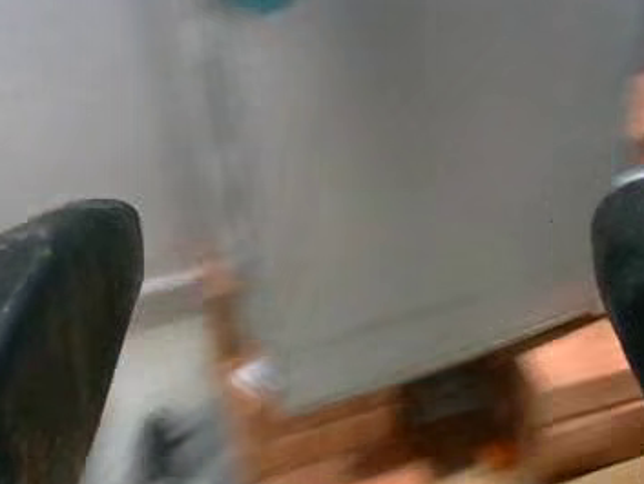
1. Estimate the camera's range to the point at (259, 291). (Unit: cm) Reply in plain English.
77.3 cm, roughly.
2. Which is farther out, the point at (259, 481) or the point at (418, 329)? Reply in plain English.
The farther one is the point at (259, 481).
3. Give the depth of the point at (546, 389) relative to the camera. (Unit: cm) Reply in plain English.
88.0 cm or so.
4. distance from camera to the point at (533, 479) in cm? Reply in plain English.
99.2 cm from the camera.
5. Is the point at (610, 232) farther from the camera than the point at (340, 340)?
no
